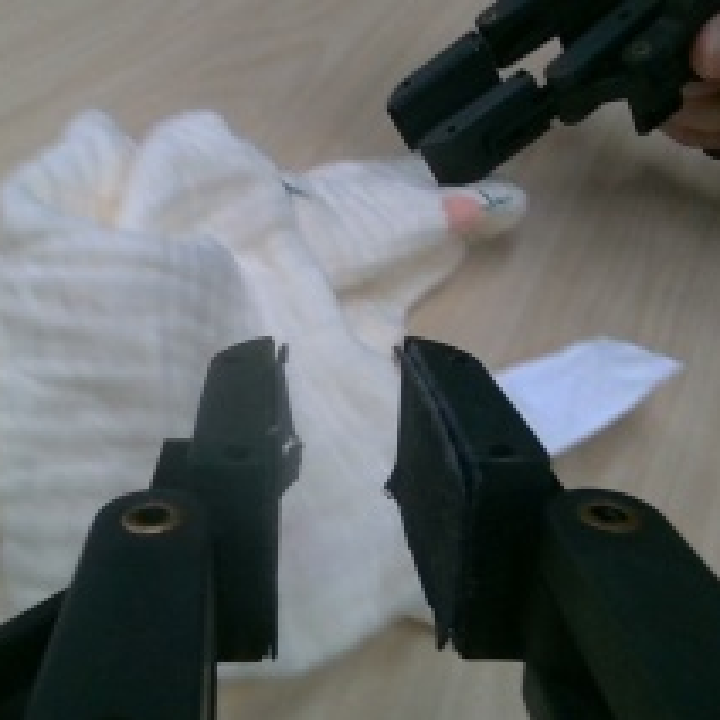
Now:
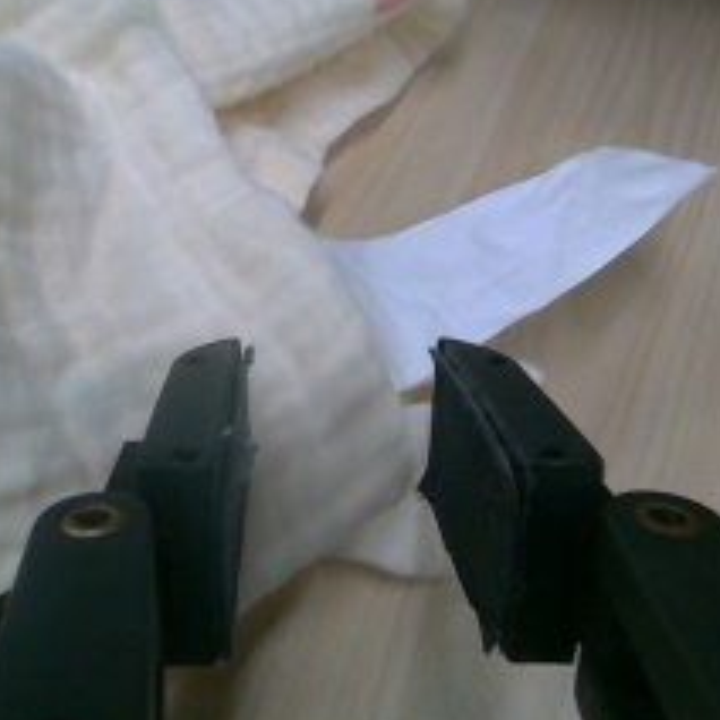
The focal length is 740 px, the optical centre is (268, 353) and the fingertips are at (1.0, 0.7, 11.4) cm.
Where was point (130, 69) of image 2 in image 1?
[275, 257]
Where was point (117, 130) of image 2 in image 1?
[264, 297]
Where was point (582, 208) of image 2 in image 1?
[587, 381]
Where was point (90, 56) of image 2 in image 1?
[248, 245]
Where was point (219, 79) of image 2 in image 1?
[336, 271]
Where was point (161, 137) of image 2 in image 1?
[296, 305]
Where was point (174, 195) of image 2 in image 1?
[307, 346]
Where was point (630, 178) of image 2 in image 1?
[622, 363]
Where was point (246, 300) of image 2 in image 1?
[358, 424]
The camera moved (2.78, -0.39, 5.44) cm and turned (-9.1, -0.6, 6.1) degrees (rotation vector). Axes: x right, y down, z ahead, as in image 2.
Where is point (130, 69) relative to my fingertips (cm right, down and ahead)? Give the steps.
Same point in image 1: (275, 257)
Lens distortion: small
Without the rotation = (275, 257) rotated by (9.1, 0.6, -6.1) degrees = (266, 133)
Disparity in x = 266 − 130 = 136 px
Pixels from centre = 266 − 268 = -2 px
Depth = (focal length × move right − pixels from centre × move ahead) ÷ disparity = (740 × 2.78 − (-2) × 5.44) ÷ 136 = (2057.2 − (-10.88)) ÷ 136 = 2068.08 ÷ 136 = 15.2 cm
Right of the camera = (x − centre x) × depth ÷ focal length = (130 − 268) × 15.2 ÷ 740 = -2.8 cm
Down from the camera = (y − centre y) × depth ÷ focal length = (69 − 353) × 15.2 ÷ 740 = -5.8 cm
Offset = (right, down, depth) − fingertips = (-2.8, -5.8, 15.2) − (1.0, 0.7, 11.4) = (-3.8, -6.5, 3.8) cm
Is that point where the fingertips would close? no
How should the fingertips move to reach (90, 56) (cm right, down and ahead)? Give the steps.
Same point in image 1: (248, 245)
Lens distortion: small
Without the rotation = (248, 245) rotated by (9.1, 0.6, -6.1) degrees = (237, 124)
Disparity in x = 237 − 90 = 147 px
Pixels from centre = 237 − 268 = -31 px
Depth = (focal length × move right − pixels from centre × move ahead) ÷ disparity = (740 × 2.78 − (-31) × 5.44) ÷ 147 = (2057.2 − (-168.64)) ÷ 147 = 2225.84 ÷ 147 = 15.1 cm
Right of the camera = (x − centre x) × depth ÷ focal length = (90 − 268) × 15.1 ÷ 740 = -3.6 cm
Down from the camera = (y − centre y) × depth ÷ focal length = (56 − 353) × 15.1 ÷ 740 = -6.1 cm
Offset = (right, down, depth) − fingertips = (-3.6, -6.1, 15.1) − (1.0, 0.7, 11.4) = (-4.6, -6.8, 3.7) cm
Is that point where the fingertips would close? no
